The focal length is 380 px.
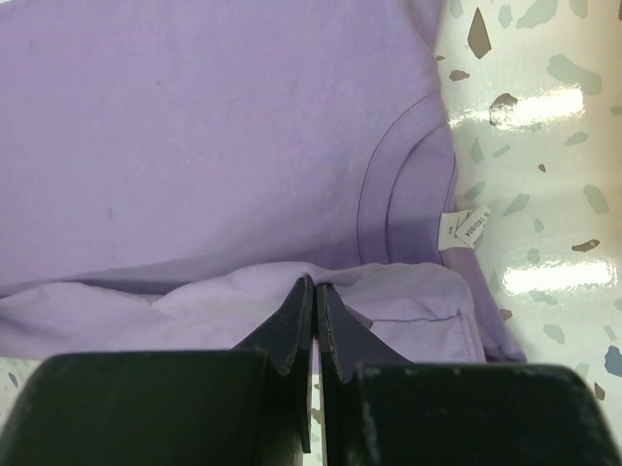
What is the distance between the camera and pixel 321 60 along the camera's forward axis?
10.08 inches

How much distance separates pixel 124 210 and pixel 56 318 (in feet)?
0.541

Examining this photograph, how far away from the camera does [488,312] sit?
9.97 inches

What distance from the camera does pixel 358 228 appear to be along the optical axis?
27.5cm

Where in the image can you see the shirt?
(317, 278)

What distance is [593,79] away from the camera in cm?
20.7

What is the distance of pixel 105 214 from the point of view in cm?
35.9

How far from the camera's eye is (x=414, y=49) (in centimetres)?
23.5

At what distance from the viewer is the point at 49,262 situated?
40.5 centimetres

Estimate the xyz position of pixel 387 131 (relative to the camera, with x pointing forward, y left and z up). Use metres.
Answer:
(0.251, -0.045, 0.071)

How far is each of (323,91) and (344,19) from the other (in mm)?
46

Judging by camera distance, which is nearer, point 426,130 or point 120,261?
point 426,130

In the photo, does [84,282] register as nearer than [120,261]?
No

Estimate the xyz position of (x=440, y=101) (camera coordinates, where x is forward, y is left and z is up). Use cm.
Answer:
(23.6, -7.6, 8.6)

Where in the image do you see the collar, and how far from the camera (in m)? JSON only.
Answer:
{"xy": [389, 185], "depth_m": 0.260}

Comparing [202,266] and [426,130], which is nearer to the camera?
[426,130]

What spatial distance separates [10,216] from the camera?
41.0cm

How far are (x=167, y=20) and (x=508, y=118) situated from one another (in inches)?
10.06

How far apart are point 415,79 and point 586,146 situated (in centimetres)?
10.6
